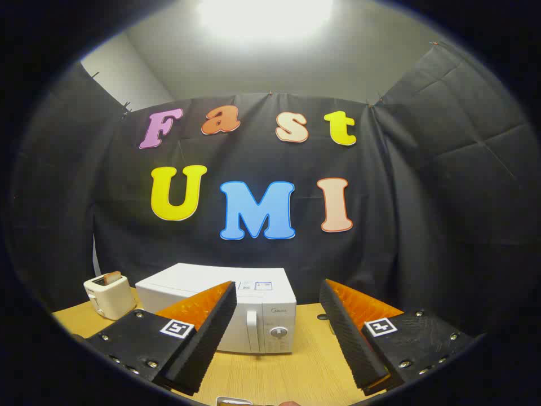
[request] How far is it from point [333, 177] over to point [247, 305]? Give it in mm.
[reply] Just about 754 mm.
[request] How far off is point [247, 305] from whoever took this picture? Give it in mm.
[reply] Approximately 316 mm.
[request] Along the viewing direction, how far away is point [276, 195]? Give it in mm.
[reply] Maybe 838 mm.
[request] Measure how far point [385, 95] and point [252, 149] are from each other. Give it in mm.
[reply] Looks like 865 mm.
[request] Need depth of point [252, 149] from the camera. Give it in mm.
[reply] Approximately 886 mm.
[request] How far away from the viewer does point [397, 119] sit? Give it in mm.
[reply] Its depth is about 677 mm.
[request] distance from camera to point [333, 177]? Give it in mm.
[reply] The depth is 859 mm.
